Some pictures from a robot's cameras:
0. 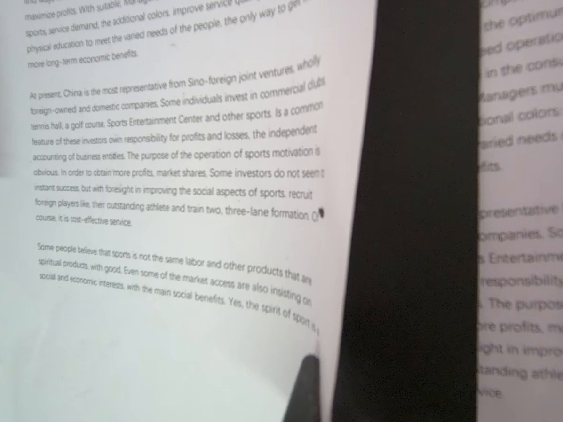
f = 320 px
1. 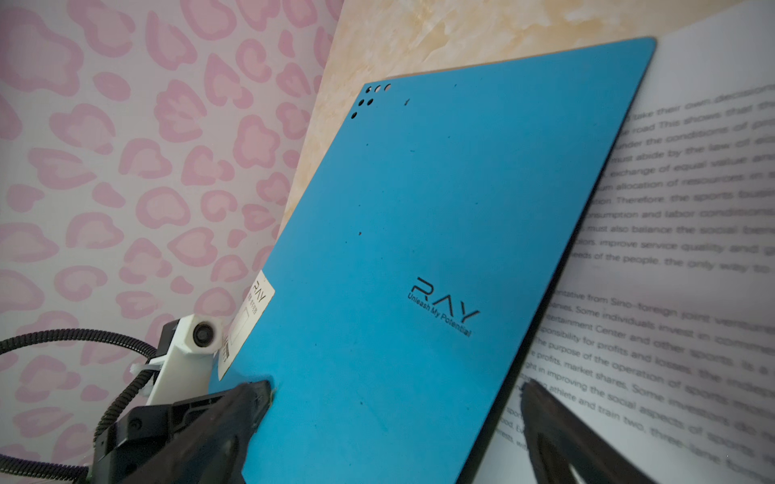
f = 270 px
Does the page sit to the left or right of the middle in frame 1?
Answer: right
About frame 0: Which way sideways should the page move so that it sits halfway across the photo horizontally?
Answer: right
